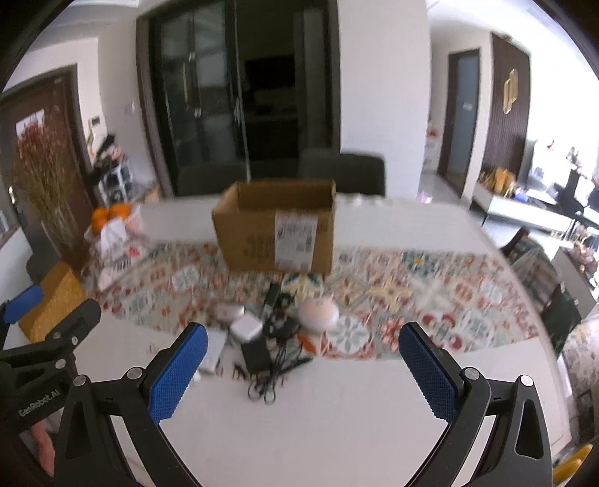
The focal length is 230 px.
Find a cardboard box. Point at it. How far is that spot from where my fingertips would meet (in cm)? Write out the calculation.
Where the fingertips would meet: pixel (304, 321), depth ≈ 12.9 cm
Cardboard box: pixel (248, 214), depth ≈ 40.4 cm
Ahead = object depth - fingertip depth = 40.4 - 12.9 = 27.5 cm
Right of the fingertips ≈ -9.9 cm
Down from the fingertips ≈ -11.6 cm
Total distance = √(ahead² + right² + down²) = √(27.5² + (-9.9)² + (-11.6)²) = 31.4 cm
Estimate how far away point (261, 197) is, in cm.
53.8
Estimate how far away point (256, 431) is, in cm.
25.3
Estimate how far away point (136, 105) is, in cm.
123.0
